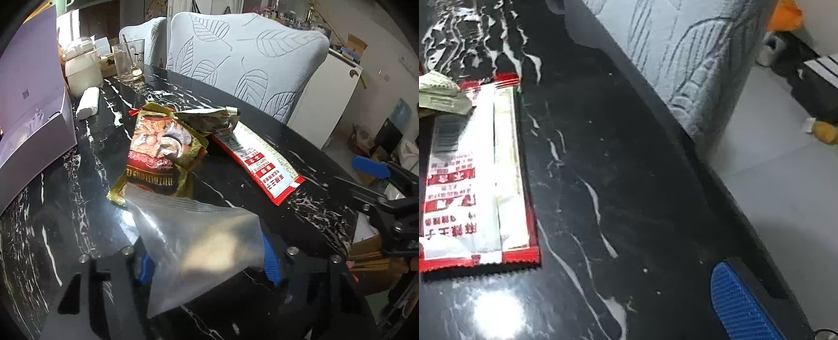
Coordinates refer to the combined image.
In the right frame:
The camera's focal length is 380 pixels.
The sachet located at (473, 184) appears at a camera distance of 17.4 centimetres.
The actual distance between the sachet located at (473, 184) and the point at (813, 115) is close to 140.0 centimetres.
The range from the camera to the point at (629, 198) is 18.6 centimetres.
